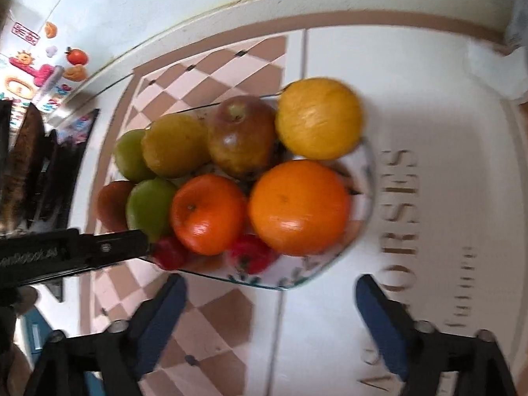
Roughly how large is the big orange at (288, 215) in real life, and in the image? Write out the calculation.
Real size ≈ 6.3 cm
Edges: (257, 234), (343, 183)
Size in the image = √((343 - 257)² + (234 - 183)²) = 100 px
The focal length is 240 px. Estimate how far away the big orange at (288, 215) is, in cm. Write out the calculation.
Depth = focal length × real size / size in the image = 240 × 6.3 / 100 = 15.1 cm
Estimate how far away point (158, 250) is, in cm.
17.9
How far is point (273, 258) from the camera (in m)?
0.173
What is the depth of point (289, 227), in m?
0.142
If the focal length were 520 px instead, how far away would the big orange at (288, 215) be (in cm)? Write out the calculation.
Depth = focal length × real size / size in the image = 520 × 6.3 / 100 = 32.8 cm
